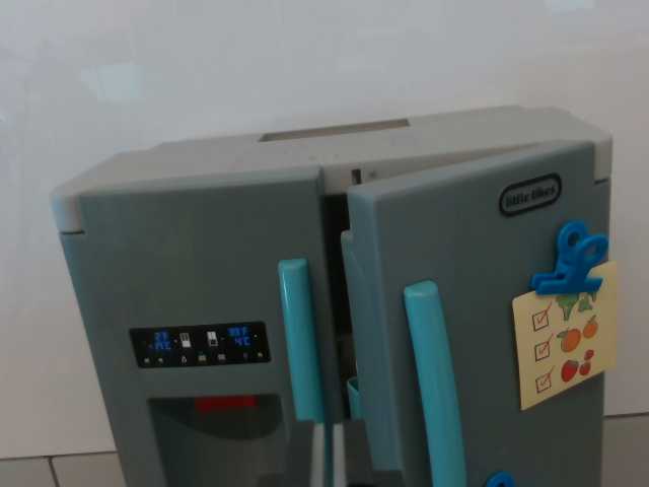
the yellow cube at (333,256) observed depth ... No yellow cube in this image
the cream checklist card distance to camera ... 396 mm
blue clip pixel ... (572,254)
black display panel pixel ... (200,345)
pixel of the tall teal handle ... (436,390)
